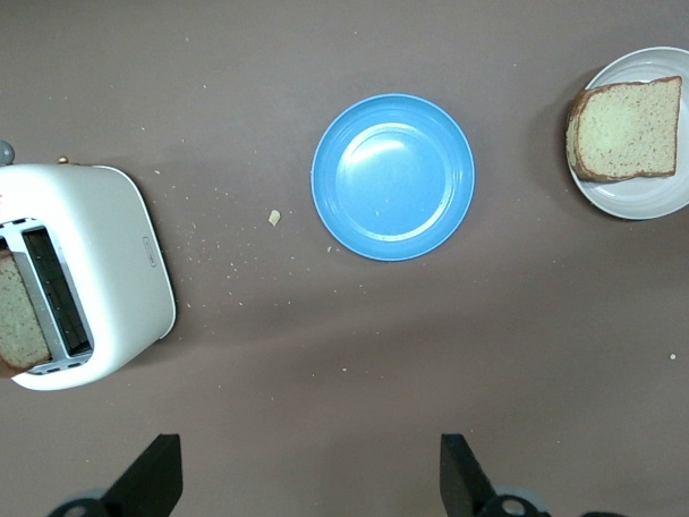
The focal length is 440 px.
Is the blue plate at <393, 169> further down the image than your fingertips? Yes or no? No.
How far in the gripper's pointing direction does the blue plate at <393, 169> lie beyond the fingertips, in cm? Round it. 40
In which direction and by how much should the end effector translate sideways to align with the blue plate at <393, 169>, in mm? right by 76
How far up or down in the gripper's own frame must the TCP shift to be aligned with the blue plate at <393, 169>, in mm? up by 161
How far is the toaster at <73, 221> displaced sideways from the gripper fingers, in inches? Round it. left by 10
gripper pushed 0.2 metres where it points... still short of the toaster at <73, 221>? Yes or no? Yes.
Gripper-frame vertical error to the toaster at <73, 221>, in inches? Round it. up by 4
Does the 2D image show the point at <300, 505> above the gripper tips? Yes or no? No.
